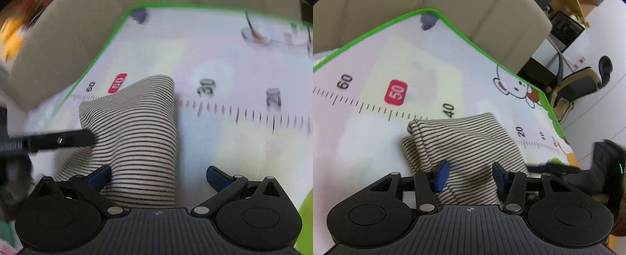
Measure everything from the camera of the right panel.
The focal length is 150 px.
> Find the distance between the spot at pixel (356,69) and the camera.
7.2 inches
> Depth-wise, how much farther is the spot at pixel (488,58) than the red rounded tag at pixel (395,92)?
8.3 inches
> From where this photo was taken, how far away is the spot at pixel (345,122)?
5.8 inches
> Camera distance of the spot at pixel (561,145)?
19.4 inches
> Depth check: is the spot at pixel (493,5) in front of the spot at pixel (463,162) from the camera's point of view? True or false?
false
